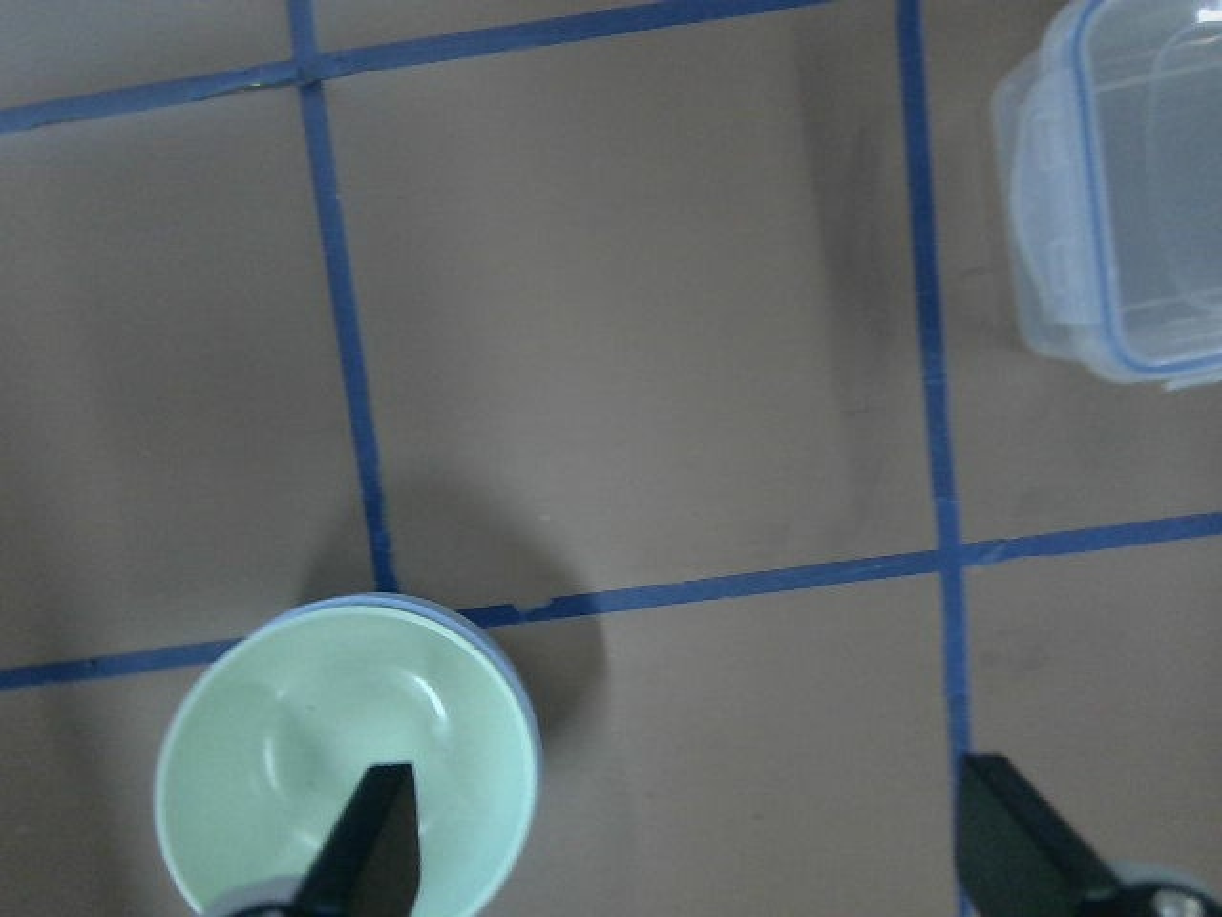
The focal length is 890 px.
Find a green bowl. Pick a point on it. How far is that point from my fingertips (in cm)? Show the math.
Where the fingertips would meet: at (680, 778), depth ≈ 16.0 cm
Green bowl: at (354, 682), depth ≈ 39.2 cm
Forward = object depth - fingertip depth = 39.2 - 16.0 = 23.2 cm
Right of the fingertips ≈ -12.7 cm
Down from the fingertips ≈ 4.1 cm
Distance = √(forward² + right² + down²) = √(23.2² + (-12.7)² + 4.1²) = 26.8 cm
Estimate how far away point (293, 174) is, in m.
0.372
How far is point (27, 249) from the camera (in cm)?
37.8
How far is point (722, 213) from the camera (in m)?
0.370
